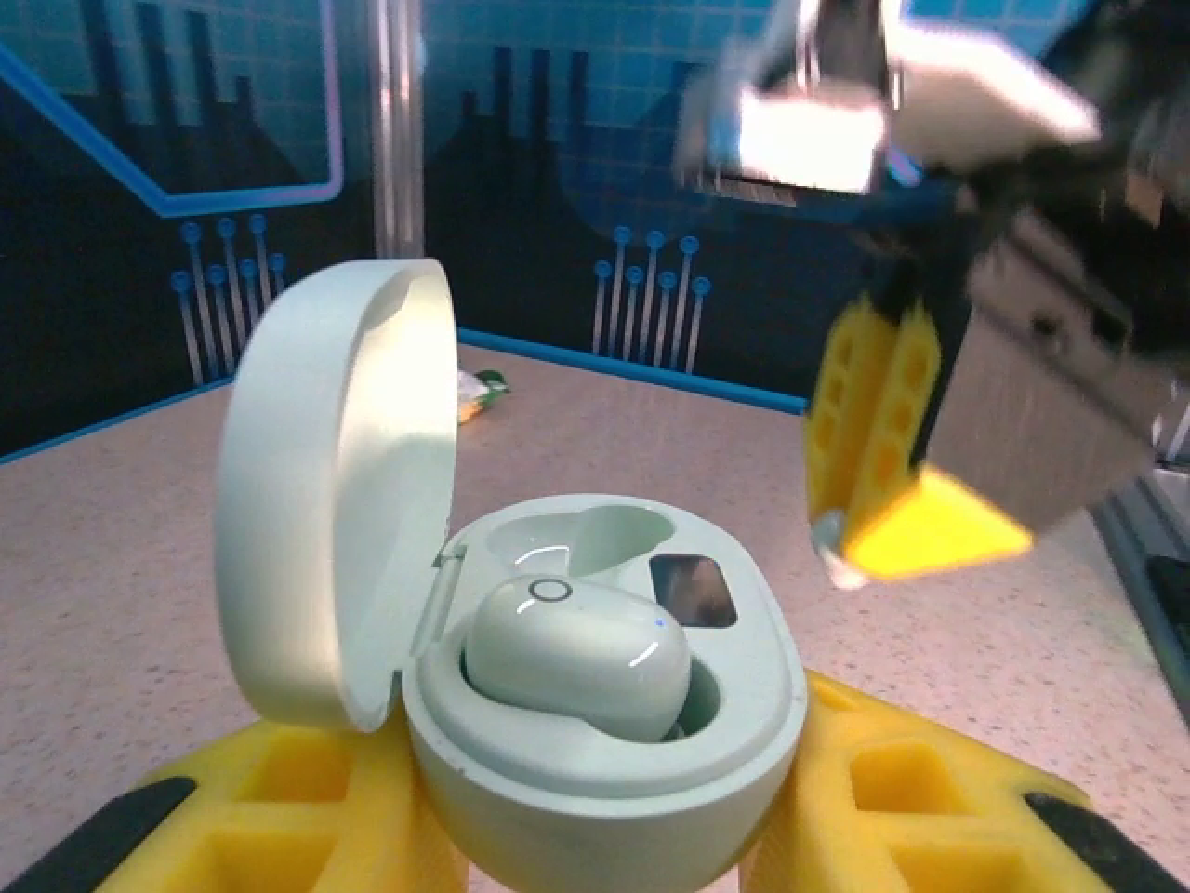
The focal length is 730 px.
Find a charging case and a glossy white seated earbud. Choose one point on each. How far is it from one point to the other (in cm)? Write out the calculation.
Charging case: at (320, 506), depth ≈ 4.8 cm
Glossy white seated earbud: at (592, 652), depth ≈ 6.2 cm
Gap in the image plane ≈ 2.3 cm
Depth gap = 6.2 - 4.8 = 1.4 cm
Distance = √(gap in the image plane² + depth gap²) = √(2.3² + 1.4²) = 2.7 cm
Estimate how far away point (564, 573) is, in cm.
9.8
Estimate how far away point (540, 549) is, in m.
0.10
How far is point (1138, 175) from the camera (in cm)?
13.0
